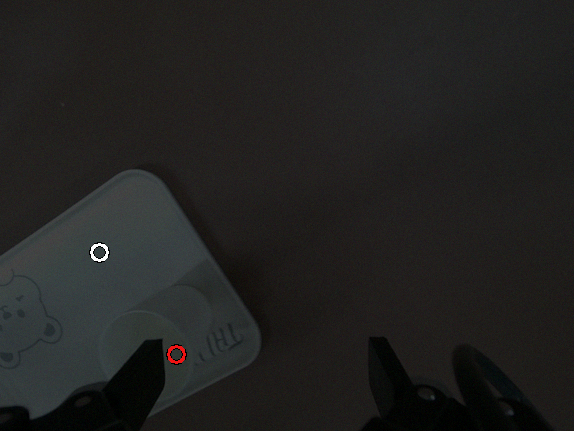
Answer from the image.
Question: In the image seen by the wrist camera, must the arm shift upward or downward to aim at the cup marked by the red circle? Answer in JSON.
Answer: {"answer": "down"}

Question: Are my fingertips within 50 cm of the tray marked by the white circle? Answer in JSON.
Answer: {"answer": true}

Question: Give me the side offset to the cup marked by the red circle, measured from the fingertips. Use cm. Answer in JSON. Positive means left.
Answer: {"left_cm": 7.3}

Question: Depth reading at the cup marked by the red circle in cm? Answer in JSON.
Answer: {"answer_cm": 25.8}

